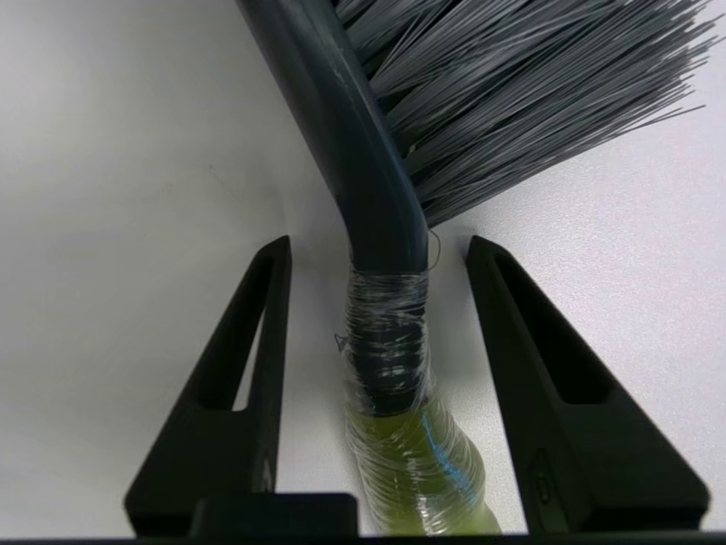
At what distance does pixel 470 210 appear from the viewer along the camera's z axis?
5.05 inches

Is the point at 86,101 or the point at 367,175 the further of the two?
the point at 86,101

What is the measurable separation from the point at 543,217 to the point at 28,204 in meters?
0.136

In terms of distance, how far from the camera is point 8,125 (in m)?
0.122

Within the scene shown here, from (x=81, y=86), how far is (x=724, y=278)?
17.6cm

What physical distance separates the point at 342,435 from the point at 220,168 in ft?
0.263

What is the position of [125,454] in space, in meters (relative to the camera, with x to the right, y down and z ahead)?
(-0.068, 0.052, 0.136)

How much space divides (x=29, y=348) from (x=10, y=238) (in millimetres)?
31

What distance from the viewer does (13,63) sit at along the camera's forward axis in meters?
0.120

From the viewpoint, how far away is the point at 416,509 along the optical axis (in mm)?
114

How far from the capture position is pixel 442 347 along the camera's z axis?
0.440ft

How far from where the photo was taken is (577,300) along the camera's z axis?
0.133 meters

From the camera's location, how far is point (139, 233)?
5.01 inches

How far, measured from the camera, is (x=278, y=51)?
0.305 ft

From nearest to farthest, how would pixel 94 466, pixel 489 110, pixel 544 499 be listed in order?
1. pixel 544 499
2. pixel 489 110
3. pixel 94 466

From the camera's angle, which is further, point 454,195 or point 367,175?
point 454,195

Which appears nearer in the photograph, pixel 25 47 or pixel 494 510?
pixel 25 47

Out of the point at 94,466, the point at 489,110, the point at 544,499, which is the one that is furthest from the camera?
the point at 94,466

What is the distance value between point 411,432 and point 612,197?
80 mm

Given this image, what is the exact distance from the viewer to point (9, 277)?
0.419ft

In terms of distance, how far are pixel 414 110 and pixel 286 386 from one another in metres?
0.079

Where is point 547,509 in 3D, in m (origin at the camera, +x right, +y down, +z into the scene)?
(0.032, 0.041, 0.085)

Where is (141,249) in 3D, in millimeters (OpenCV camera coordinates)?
(-59, -6, 128)
